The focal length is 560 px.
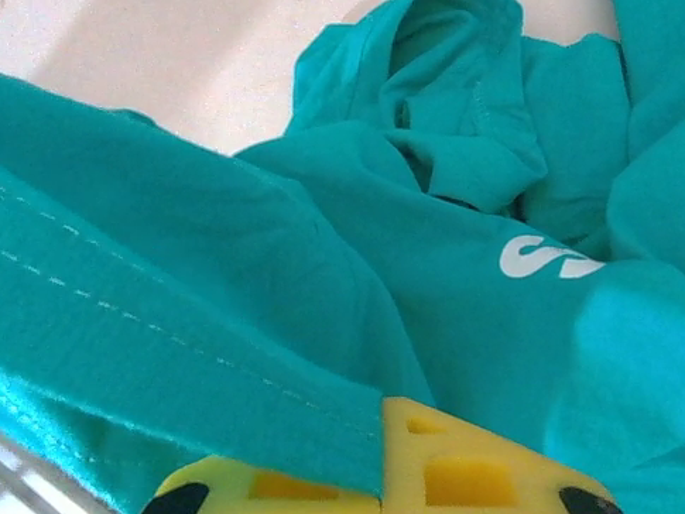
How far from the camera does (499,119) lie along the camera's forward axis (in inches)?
8.51

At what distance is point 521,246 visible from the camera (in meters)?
0.178

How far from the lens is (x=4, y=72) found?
0.383 m

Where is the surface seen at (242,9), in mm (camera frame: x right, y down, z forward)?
(-59, -147, 324)

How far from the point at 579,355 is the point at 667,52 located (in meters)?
0.124

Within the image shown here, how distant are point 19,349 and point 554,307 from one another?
0.141 m

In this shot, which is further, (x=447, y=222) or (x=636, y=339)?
(x=447, y=222)

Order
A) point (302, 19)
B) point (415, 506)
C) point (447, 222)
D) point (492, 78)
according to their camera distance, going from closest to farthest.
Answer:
point (415, 506), point (447, 222), point (492, 78), point (302, 19)

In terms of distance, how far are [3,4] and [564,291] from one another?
429mm

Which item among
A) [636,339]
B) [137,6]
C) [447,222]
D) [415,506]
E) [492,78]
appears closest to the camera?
[415,506]

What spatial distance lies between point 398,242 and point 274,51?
0.578ft

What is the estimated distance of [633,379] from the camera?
15.6 centimetres

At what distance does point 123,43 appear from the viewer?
1.154ft

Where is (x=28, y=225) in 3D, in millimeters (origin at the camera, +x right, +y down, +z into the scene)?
(-32, -3, 58)

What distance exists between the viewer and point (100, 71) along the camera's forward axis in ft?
1.165

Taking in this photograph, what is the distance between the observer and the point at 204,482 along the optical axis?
0.220 feet

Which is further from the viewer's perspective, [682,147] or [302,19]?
[302,19]

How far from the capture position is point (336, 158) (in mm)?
200

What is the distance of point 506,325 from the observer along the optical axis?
16.6 cm

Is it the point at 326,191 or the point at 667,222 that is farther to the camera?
the point at 326,191

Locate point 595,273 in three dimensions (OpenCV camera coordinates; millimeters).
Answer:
(74, 5, 158)

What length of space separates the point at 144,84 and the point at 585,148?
0.860 feet
